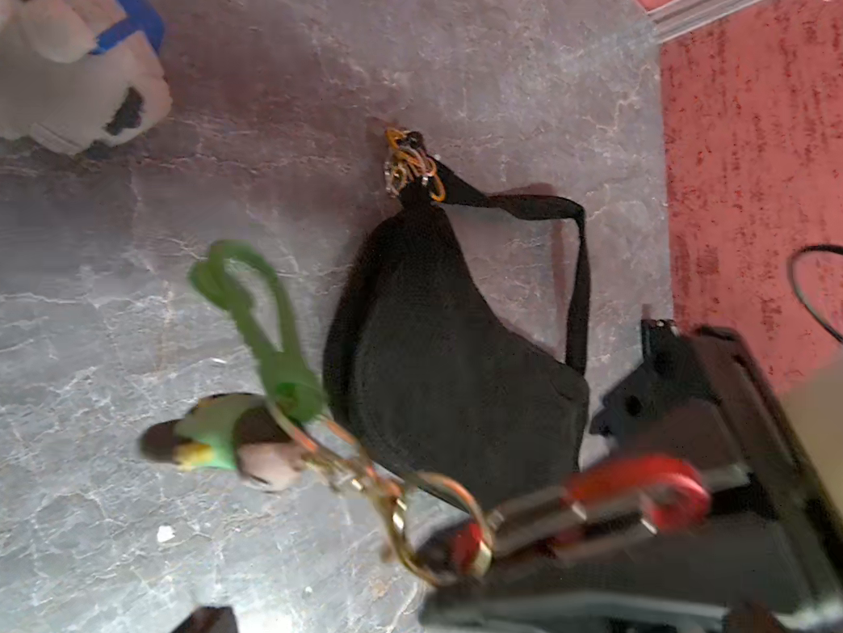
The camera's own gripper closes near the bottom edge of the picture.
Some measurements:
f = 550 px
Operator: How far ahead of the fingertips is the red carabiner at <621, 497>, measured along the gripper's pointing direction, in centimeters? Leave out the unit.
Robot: 3.3
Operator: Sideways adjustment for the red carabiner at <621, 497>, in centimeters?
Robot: right by 3.4
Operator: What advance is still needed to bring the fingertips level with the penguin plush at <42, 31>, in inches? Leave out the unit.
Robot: 5.7
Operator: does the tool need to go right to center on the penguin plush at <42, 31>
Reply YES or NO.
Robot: NO.
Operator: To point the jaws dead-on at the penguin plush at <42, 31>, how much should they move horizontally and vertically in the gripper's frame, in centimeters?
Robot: left by 14.8 / up by 8.6
